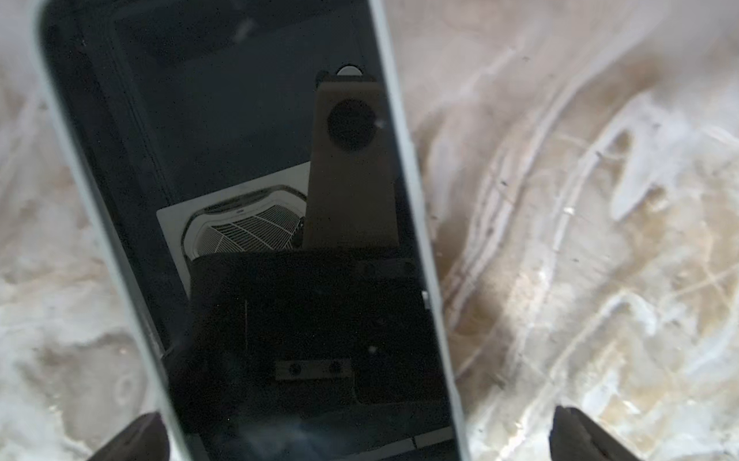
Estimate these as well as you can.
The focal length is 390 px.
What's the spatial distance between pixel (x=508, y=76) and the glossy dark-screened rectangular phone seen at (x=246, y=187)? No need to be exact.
7 centimeters.
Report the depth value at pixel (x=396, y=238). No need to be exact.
10 centimeters.
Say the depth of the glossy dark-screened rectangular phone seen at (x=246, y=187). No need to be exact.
10 centimeters.
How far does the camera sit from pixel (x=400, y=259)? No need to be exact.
10 centimeters.
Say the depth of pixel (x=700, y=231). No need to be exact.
11 centimeters.
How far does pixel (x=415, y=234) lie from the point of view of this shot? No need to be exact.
10 centimeters.
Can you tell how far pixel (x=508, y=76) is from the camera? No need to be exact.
10 centimeters.
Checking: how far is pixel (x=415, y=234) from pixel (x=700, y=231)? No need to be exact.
8 centimeters.
